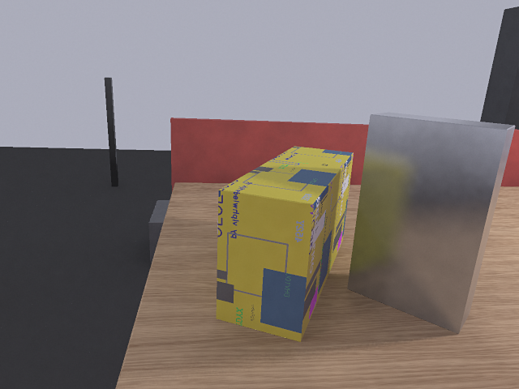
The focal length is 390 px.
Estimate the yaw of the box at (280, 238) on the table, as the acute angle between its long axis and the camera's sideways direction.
70°
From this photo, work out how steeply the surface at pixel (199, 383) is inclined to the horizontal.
0°
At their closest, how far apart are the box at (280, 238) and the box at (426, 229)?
0.026 m
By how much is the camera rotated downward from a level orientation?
17°
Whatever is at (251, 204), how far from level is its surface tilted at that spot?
90°
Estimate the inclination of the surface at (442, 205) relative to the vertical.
0°
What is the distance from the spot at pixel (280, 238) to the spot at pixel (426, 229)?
0.150 m
